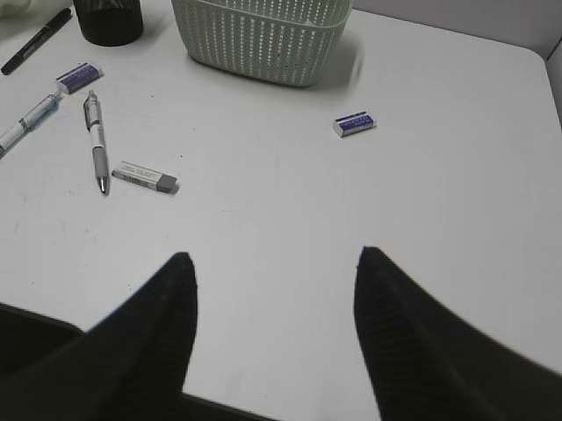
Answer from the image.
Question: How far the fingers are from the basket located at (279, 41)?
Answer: I estimate 39 cm.

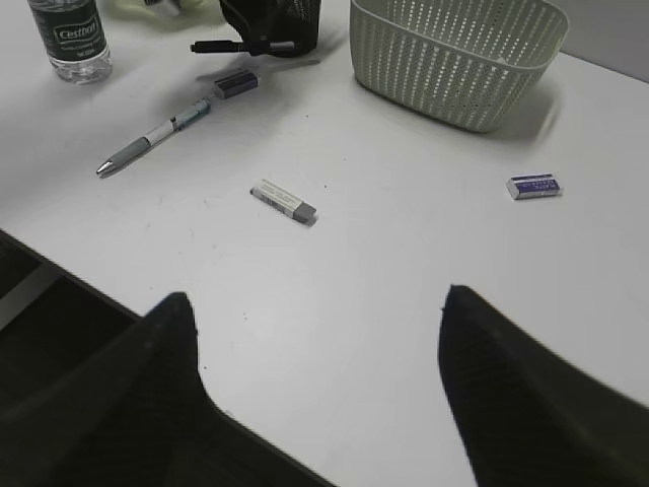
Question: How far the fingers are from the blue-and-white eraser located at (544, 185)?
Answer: I estimate 41 cm.

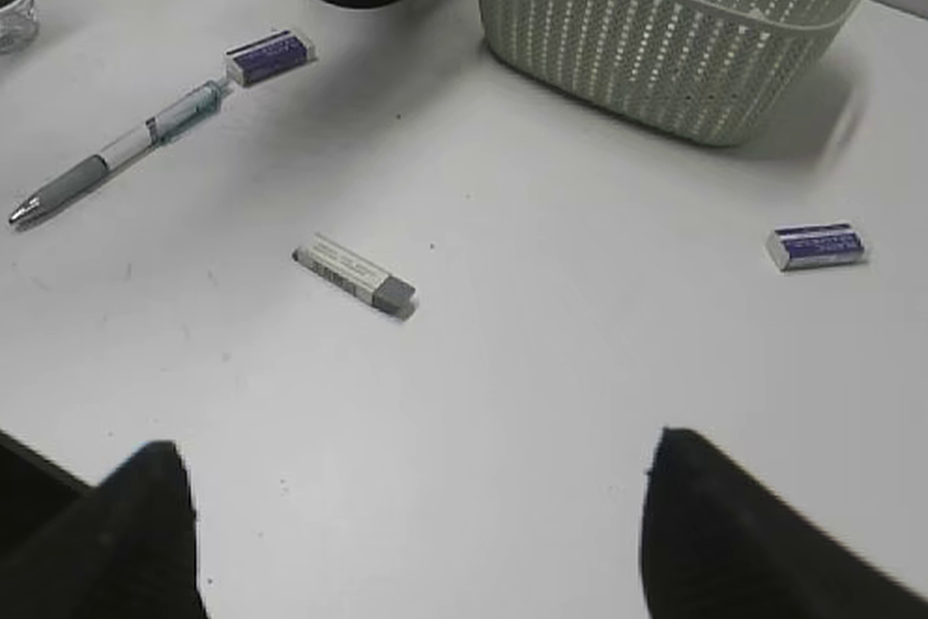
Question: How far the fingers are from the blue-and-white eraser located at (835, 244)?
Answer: I estimate 41 cm.

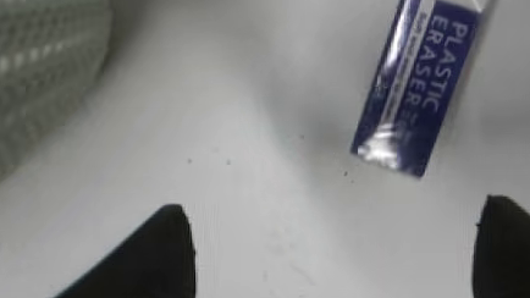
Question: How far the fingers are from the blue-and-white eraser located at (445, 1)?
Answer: I estimate 6 cm.

